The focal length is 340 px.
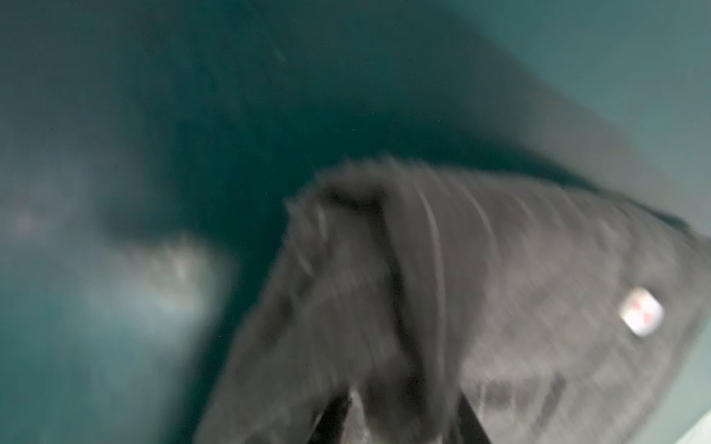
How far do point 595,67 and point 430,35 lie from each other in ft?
0.179

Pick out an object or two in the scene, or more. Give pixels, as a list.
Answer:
- cloth [420,289]

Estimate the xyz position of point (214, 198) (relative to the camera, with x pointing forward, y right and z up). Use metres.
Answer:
(0.078, -0.030, 0.005)

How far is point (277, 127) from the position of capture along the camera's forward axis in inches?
2.90

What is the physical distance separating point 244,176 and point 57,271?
4.0 centimetres

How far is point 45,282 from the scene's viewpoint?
0.077 meters

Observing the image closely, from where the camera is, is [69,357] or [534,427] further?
[534,427]

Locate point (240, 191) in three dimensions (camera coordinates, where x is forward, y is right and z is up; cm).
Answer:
(7.8, -2.5, 0.6)

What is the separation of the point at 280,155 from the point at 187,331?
0.051 metres

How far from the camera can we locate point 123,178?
0.071m

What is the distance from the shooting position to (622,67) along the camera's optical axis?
91mm

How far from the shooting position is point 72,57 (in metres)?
0.060

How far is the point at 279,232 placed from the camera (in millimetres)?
87

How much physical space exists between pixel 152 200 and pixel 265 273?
30 millimetres

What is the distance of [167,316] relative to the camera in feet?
0.294

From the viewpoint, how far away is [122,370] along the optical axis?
9.4 centimetres

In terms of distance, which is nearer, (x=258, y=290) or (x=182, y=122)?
(x=182, y=122)

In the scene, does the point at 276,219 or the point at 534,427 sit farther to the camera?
the point at 534,427
